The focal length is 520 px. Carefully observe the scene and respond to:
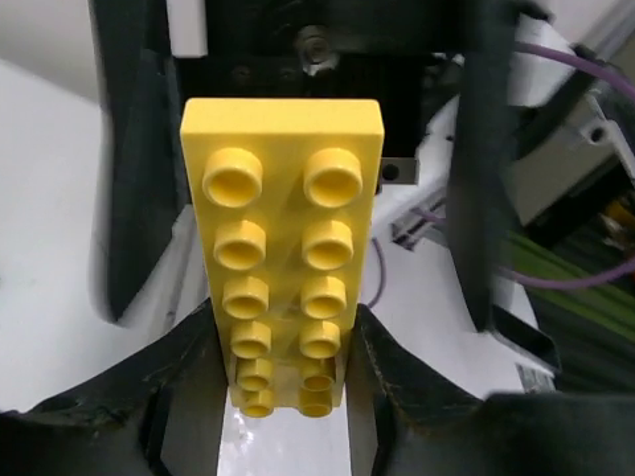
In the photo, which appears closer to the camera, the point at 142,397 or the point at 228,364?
the point at 142,397

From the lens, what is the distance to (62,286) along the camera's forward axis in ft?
1.630

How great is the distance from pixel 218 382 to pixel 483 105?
9.3 centimetres

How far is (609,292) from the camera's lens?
12.332 ft

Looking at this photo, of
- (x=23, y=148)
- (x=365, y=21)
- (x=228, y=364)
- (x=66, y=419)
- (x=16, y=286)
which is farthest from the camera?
(x=23, y=148)

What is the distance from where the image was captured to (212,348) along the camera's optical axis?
4.50 inches

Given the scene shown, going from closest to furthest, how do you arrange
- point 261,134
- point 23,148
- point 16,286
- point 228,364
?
point 261,134, point 228,364, point 16,286, point 23,148

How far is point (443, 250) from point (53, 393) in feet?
2.256

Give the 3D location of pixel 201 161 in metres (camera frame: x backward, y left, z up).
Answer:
(-0.088, 0.020, 0.013)

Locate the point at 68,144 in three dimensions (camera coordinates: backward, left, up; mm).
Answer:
(-618, 299, 112)

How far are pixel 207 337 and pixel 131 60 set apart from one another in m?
0.076

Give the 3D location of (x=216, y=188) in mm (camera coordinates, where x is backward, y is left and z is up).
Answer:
(-89, 17, 8)

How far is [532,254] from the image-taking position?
136.57 inches

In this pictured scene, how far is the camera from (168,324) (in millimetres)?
538

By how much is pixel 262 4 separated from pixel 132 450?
0.148 metres

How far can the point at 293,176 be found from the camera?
0.091 metres

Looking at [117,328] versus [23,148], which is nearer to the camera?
[117,328]

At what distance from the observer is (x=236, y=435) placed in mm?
487

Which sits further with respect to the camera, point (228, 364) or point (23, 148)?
point (23, 148)

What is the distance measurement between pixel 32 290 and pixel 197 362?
451 mm

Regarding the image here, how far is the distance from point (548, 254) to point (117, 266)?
385.9cm

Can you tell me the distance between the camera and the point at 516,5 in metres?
0.136

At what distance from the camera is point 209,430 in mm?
111
